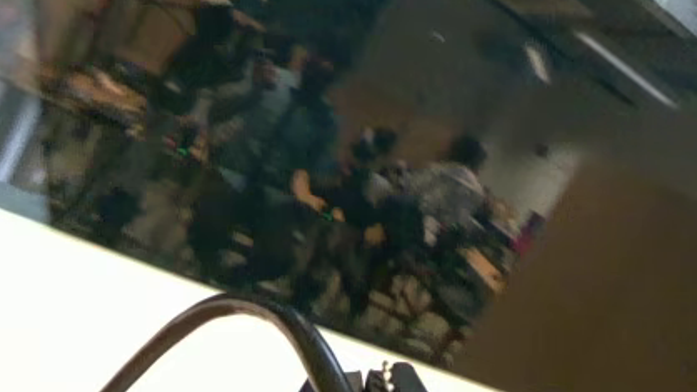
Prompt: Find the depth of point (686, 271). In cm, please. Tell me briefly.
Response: Point (686, 271) sits 65.7 cm from the camera.

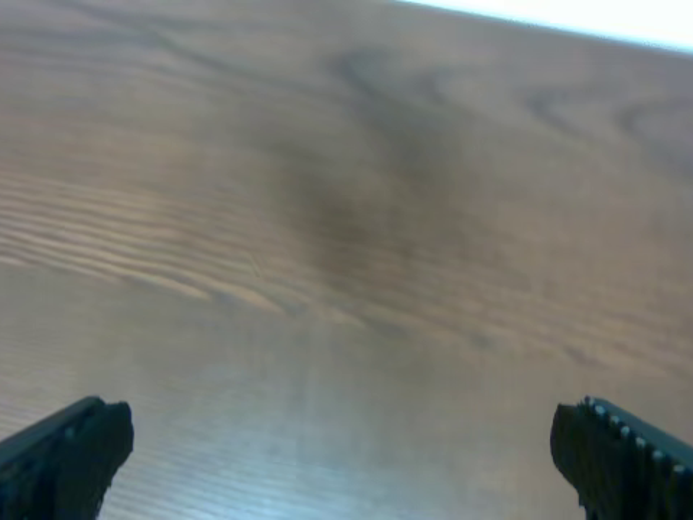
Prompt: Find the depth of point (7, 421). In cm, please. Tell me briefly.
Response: Point (7, 421) sits 36.1 cm from the camera.

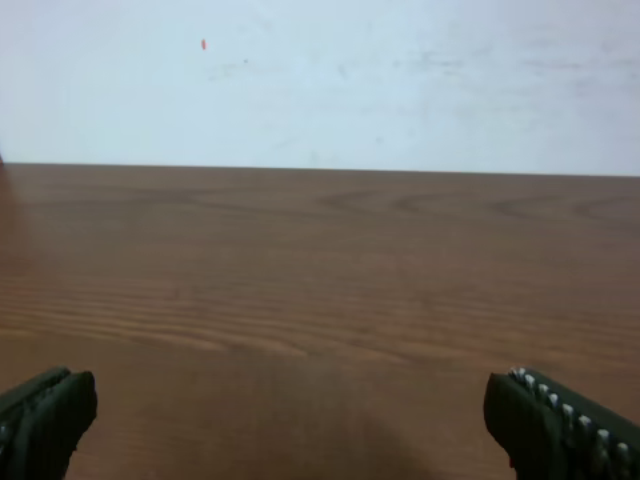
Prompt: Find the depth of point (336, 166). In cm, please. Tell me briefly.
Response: Point (336, 166) sits 62.2 cm from the camera.

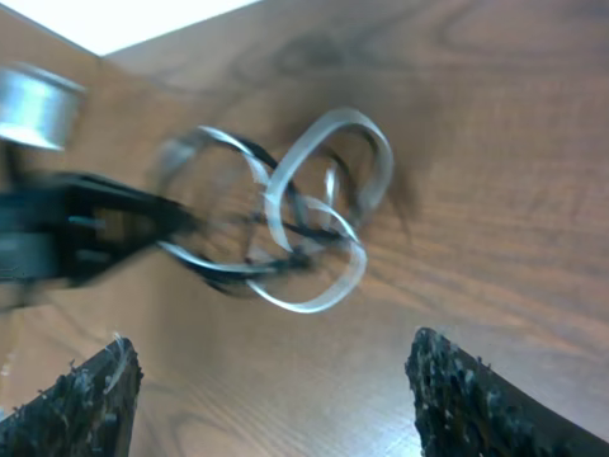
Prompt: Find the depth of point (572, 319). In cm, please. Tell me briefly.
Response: Point (572, 319) sits 28.4 cm from the camera.

